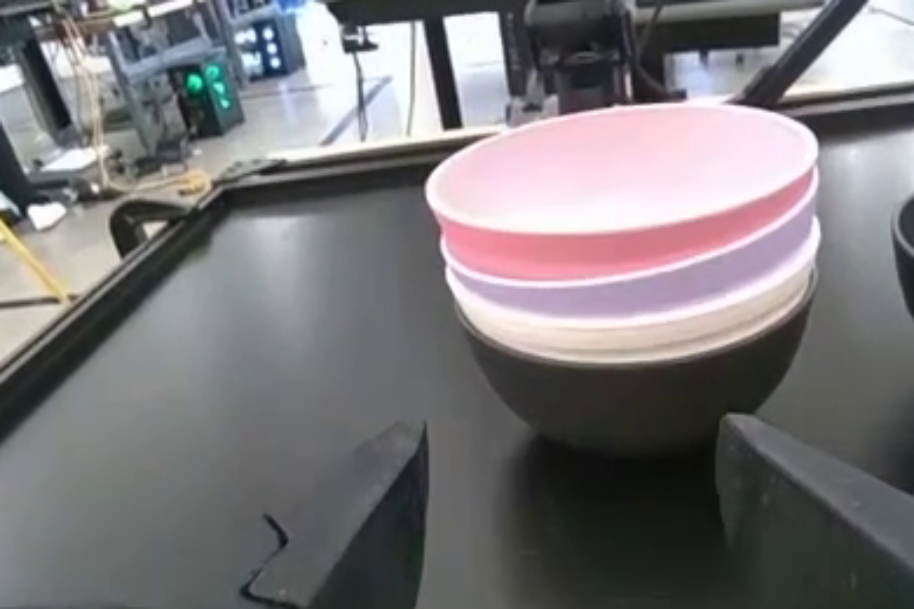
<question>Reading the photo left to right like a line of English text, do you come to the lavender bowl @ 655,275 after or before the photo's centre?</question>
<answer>after</answer>
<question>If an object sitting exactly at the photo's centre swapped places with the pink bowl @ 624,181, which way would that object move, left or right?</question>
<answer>right</answer>
